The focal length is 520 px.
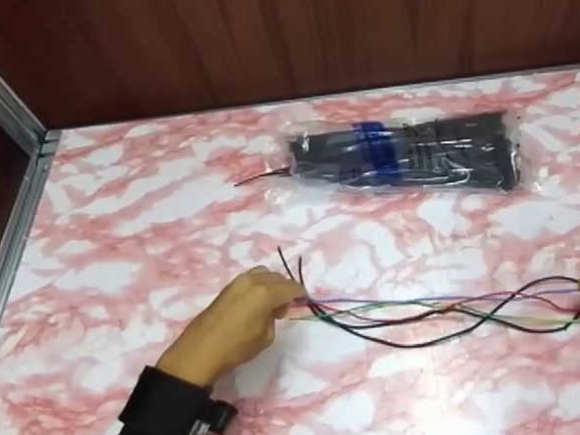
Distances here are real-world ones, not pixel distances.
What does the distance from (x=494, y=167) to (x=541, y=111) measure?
0.15 metres

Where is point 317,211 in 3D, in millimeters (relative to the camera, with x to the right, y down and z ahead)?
(39, -9, 721)

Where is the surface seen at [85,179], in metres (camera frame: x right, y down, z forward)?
(-0.303, -0.058, 0.841)

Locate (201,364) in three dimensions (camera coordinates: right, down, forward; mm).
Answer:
(-78, 133, 493)

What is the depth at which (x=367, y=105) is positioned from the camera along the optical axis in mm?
813

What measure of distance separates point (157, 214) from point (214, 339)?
1.050ft

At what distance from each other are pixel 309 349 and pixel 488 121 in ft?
1.34

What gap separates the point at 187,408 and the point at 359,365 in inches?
8.12

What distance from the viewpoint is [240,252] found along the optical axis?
708mm

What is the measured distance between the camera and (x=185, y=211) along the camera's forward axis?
0.77 m

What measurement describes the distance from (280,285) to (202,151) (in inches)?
14.19

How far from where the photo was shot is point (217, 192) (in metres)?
0.78

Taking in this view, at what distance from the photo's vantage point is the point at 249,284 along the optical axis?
1.709 ft

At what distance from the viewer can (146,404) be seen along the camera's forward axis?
47.7 cm

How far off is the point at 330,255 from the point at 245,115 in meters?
0.30

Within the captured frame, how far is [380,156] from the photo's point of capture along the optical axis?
709mm

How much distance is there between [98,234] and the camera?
779 millimetres

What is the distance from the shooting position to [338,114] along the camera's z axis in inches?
32.03
